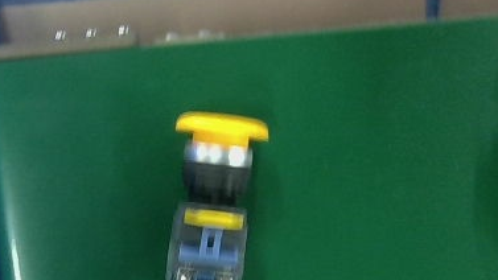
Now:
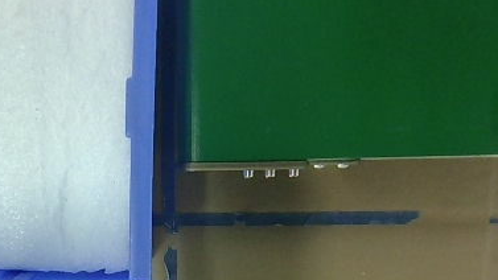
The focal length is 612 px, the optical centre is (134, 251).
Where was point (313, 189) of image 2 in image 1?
hidden
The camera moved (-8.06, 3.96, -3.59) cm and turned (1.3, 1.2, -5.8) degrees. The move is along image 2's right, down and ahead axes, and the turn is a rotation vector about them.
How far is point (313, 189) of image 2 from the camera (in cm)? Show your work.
In image 1: hidden, so can't triangulate
Depth: about 45.4 cm
